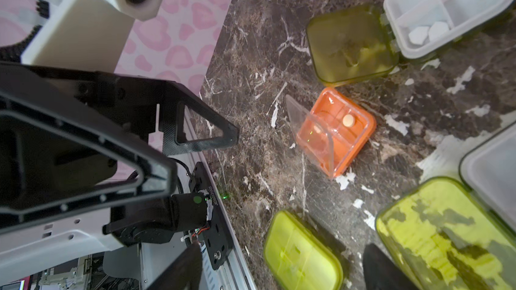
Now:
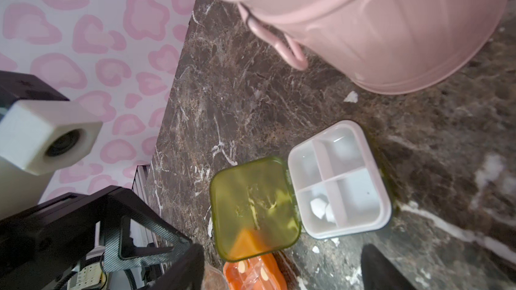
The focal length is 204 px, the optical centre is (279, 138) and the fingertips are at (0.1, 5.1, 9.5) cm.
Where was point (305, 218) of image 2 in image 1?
[403, 45]
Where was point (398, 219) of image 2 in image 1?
out of view
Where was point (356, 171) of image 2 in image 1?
out of view
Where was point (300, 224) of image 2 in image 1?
[396, 54]
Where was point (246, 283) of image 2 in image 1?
[324, 140]
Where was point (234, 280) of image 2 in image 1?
[312, 140]
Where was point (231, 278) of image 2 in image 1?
[309, 139]
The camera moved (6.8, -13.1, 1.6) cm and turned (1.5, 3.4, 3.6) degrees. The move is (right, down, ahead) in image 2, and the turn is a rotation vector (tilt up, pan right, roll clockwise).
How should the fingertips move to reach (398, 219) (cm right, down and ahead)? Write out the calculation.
Same point in image 1: out of view, so can't triangulate
Estimated depth ≈ 12.7 cm
Right of the camera ≈ 7.4 cm
Down from the camera ≈ 4.7 cm
From the fingertips = (right, down, depth) − fingertips = (7.4, 4.7, 12.7) − (0.1, 5.1, 9.5) = (7.3, -0.4, 3.2) cm
Would closing now pinch that exact spot? no
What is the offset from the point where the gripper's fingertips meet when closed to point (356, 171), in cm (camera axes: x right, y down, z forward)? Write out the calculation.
Same point in image 1: out of view, so can't triangulate
Estimated depth ≈ 13.3 cm
Right of the camera ≈ 5.0 cm
Down from the camera ≈ 2.0 cm
From the fingertips = (right, down, depth) − fingertips = (5.0, 2.0, 13.3) − (0.1, 5.1, 9.5) = (4.9, -3.1, 3.8) cm
Would closing now pinch that exact spot? no
